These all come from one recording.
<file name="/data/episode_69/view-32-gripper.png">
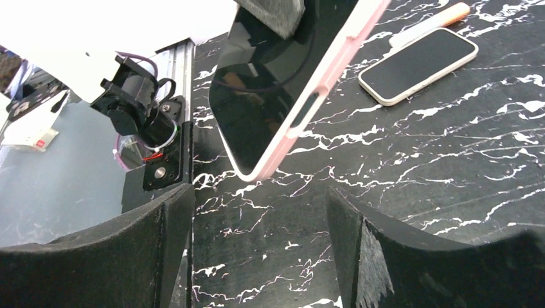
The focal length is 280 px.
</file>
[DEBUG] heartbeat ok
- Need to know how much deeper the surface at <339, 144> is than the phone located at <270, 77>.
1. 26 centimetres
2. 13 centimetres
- 1
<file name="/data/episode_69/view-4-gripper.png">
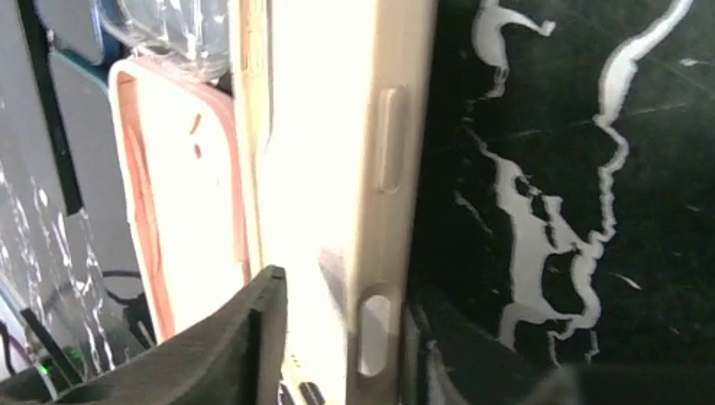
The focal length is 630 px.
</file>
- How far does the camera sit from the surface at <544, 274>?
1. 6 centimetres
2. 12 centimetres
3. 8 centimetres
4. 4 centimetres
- 2
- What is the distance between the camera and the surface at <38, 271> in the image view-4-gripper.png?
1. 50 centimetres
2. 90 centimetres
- 1
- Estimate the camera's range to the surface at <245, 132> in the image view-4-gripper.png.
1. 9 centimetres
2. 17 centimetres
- 2
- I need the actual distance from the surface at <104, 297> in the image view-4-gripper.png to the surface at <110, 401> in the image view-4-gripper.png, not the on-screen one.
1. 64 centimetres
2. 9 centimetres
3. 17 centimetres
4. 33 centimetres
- 4
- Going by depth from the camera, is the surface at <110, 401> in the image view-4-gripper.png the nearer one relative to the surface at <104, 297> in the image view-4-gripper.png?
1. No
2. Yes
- 2
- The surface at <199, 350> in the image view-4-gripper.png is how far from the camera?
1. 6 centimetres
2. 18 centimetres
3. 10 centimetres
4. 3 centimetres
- 3
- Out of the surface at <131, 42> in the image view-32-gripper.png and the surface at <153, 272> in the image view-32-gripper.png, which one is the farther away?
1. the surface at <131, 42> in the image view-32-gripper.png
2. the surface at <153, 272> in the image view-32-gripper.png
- 1
